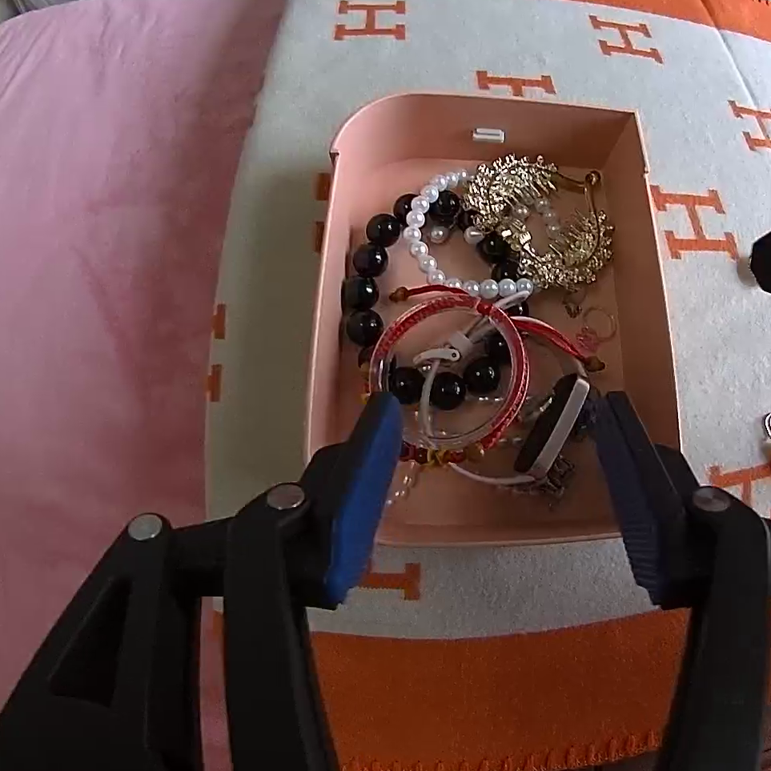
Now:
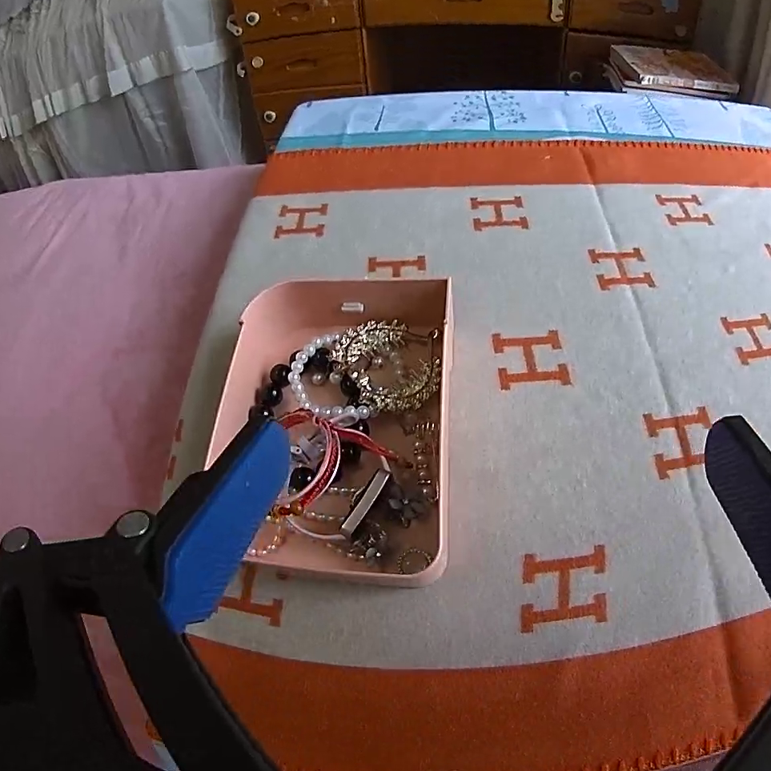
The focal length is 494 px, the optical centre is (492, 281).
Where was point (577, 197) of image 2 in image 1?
[704, 38]
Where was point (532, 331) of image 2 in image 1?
[692, 188]
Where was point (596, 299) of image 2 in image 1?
[747, 159]
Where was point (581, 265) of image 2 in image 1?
[725, 117]
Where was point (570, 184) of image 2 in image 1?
[693, 22]
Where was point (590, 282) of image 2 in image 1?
[738, 138]
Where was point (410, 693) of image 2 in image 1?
[592, 651]
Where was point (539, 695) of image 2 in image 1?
hidden
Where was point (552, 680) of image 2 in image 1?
hidden
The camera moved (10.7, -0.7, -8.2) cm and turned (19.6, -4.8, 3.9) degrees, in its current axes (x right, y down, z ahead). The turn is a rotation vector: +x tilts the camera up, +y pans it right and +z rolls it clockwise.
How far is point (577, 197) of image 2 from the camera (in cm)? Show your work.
In image 1: (704, 38)
Lens distortion: too large to triangulate
Depth ≈ 43.6 cm
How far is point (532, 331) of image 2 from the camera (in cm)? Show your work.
In image 1: (692, 188)
Lens distortion: too large to triangulate
Depth ≈ 33.5 cm
